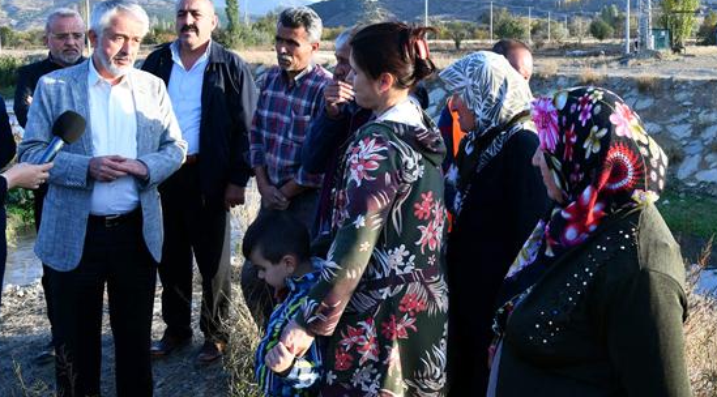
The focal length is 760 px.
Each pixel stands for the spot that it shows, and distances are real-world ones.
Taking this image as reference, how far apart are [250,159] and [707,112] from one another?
39.7 feet

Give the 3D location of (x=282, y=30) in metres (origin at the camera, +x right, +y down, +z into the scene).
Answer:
(-0.41, -0.91, 4.15)

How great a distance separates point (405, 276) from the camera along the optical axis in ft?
7.94

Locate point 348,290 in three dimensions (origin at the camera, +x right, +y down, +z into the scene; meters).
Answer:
(-0.03, 0.28, 2.33)

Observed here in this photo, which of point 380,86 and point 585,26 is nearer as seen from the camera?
point 380,86

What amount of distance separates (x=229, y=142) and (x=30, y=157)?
1.42m

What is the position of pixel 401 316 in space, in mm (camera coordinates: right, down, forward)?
(139, 374, 2438)

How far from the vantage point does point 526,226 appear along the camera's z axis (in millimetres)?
2736

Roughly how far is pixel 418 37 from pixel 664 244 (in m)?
1.09

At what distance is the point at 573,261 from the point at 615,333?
21 cm

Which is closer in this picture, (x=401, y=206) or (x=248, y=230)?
(x=401, y=206)

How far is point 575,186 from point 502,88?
985 millimetres

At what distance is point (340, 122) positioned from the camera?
3409 mm

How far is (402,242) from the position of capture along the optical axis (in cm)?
239

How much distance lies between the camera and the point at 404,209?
238 cm

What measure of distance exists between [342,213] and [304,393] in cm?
68

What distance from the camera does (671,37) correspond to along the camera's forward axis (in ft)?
110

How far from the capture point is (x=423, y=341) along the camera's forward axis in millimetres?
2487

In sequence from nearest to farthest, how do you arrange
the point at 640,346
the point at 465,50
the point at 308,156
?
the point at 640,346 → the point at 308,156 → the point at 465,50

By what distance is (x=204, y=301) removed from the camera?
15.7 ft

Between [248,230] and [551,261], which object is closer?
[551,261]

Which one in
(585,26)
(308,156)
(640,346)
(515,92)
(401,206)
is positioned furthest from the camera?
(585,26)

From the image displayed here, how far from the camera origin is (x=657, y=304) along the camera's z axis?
1.78 m
